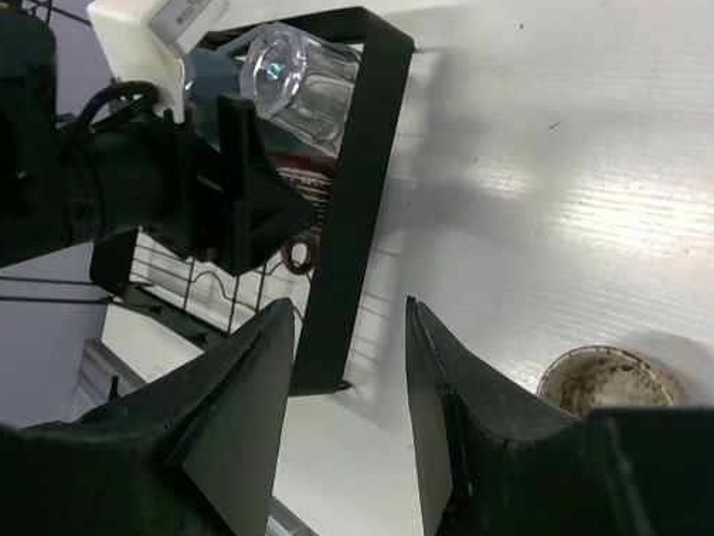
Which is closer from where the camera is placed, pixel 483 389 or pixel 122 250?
pixel 483 389

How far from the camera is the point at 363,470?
43.5cm

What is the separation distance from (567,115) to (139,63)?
252 millimetres

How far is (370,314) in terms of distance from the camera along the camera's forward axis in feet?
1.460

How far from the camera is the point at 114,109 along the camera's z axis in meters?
0.309

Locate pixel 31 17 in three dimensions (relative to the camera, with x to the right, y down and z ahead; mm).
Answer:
(-127, -98, 213)

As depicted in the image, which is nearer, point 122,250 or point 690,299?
point 690,299

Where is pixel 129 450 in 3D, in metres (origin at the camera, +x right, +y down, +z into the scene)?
(-0.021, 0.017, 0.053)

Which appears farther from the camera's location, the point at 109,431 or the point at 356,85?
the point at 356,85

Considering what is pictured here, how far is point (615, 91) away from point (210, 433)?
32.8 cm

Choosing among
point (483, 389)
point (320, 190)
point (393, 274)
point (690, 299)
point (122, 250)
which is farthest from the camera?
point (122, 250)

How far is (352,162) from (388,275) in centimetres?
9.7

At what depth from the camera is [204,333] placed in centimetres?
51.6

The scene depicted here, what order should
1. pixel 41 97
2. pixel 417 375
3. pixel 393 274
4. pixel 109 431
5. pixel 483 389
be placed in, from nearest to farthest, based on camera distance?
pixel 109 431 < pixel 483 389 < pixel 417 375 < pixel 41 97 < pixel 393 274

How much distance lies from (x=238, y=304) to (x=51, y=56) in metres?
0.354

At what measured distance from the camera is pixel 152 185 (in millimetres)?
292

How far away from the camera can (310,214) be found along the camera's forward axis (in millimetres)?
373

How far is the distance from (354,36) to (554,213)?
217 millimetres

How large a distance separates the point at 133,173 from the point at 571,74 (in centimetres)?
26.7

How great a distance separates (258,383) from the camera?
0.347ft

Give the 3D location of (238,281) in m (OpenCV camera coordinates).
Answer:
(-0.114, 0.013, 0.542)

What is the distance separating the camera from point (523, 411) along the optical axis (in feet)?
0.246

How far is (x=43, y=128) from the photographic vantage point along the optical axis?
0.709 ft
